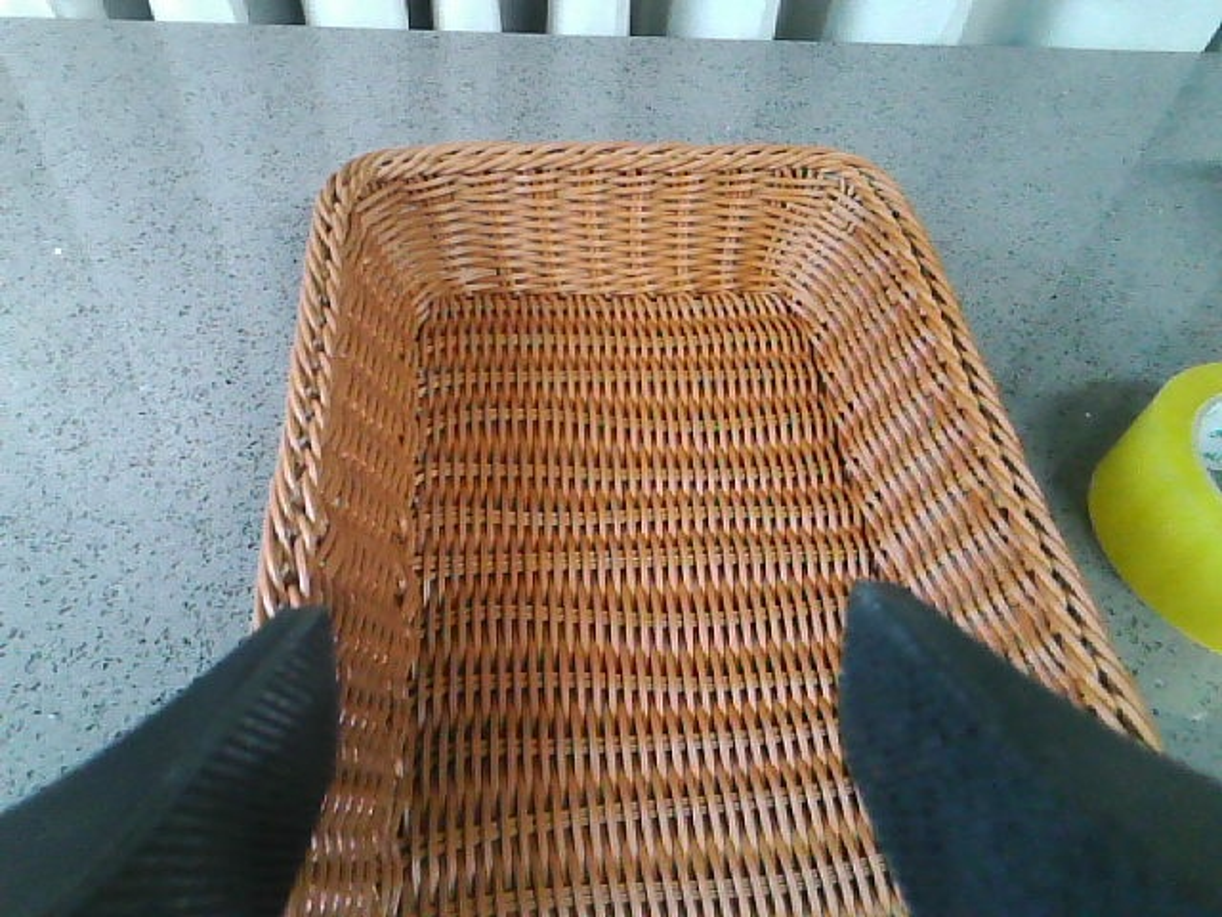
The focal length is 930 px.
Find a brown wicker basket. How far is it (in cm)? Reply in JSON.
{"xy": [625, 400], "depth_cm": 39.0}
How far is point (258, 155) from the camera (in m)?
0.486
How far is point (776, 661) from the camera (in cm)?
32.0
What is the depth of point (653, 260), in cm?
42.5
